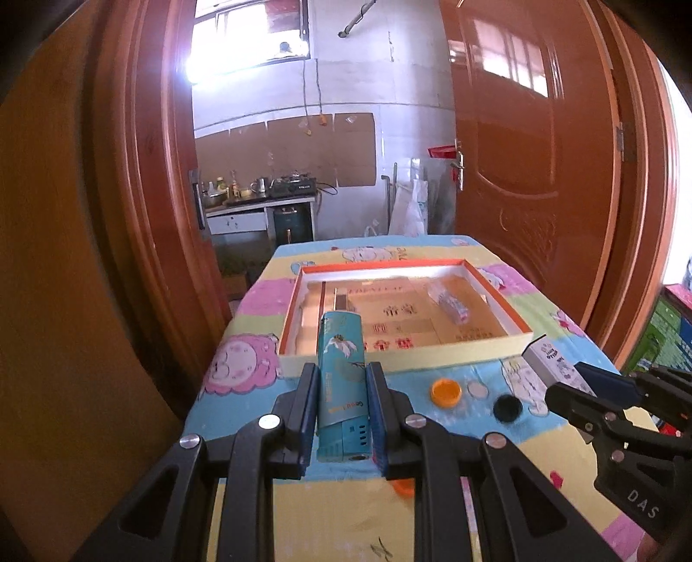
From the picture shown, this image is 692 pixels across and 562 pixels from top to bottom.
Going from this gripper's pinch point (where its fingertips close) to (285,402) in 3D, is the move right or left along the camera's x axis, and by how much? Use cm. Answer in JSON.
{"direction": "left", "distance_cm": 2.2}

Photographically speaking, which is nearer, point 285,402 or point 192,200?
point 285,402

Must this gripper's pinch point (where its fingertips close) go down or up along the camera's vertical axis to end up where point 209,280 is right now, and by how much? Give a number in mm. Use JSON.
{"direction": "up", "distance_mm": 64}

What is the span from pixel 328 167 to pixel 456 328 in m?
2.075

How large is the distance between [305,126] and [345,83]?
518 millimetres

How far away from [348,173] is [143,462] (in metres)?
2.277

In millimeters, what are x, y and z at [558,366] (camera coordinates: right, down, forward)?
(131, 40, 119)

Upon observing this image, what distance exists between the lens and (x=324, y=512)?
0.149m

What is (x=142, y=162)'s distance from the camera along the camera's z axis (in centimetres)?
18.2

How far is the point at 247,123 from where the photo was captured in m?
1.767

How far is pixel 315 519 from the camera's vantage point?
143 millimetres

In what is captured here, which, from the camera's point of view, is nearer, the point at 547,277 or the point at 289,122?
the point at 547,277

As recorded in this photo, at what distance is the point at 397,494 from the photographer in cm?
15.9

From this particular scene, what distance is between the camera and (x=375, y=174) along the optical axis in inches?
81.80

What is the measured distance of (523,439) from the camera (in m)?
0.178

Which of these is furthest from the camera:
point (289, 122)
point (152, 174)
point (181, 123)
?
point (289, 122)

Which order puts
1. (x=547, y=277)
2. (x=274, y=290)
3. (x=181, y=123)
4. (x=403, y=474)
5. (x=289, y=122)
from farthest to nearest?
1. (x=289, y=122)
2. (x=547, y=277)
3. (x=274, y=290)
4. (x=181, y=123)
5. (x=403, y=474)

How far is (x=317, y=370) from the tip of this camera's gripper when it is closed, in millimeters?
17

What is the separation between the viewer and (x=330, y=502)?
0.512 ft

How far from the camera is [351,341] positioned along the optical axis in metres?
0.132

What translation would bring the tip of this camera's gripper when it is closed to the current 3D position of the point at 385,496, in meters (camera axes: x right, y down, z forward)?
(0.031, 0.111, 0.028)

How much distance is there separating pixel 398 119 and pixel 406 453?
241.5 cm

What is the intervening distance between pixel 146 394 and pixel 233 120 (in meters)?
2.377

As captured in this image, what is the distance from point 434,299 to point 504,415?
217mm

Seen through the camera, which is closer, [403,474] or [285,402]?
[403,474]

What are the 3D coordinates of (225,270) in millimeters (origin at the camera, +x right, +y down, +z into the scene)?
(-970, -253, 2014)

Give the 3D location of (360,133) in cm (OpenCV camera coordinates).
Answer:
(13.6, -140.0, 189.3)
